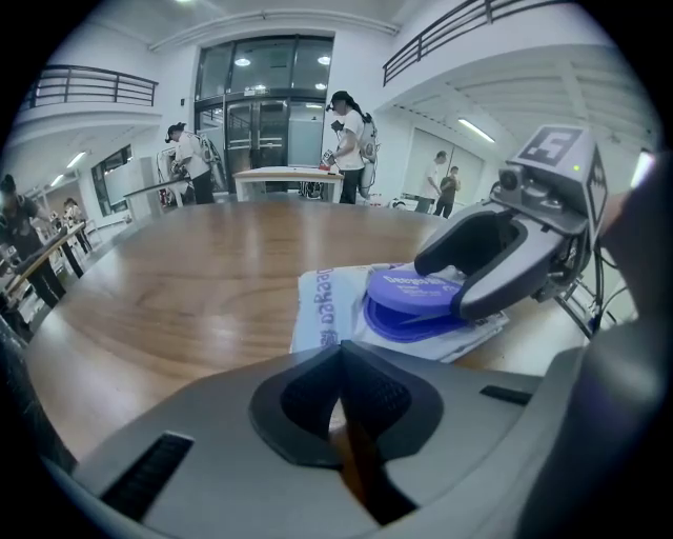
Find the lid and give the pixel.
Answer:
(424, 290)

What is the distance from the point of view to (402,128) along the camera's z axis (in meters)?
3.197

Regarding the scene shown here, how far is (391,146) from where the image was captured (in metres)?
3.472

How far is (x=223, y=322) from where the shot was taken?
134 millimetres

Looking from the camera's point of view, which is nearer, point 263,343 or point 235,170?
point 263,343

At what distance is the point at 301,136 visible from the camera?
325.9 cm

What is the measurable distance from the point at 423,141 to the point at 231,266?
215.31 inches

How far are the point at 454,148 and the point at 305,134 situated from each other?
4509 millimetres

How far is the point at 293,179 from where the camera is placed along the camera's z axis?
126.9cm

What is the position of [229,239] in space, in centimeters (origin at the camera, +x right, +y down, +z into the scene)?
(-20.0, -5.3, 25.7)

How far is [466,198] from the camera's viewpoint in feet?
15.255

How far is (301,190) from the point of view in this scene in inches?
146.86

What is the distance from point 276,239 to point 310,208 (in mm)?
202

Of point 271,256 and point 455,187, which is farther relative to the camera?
point 455,187

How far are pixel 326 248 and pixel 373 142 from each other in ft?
5.092

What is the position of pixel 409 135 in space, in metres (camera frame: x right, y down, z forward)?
(1.917, -3.574, 3.313)

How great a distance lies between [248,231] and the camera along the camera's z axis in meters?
0.290

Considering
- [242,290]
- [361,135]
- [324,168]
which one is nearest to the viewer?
[242,290]
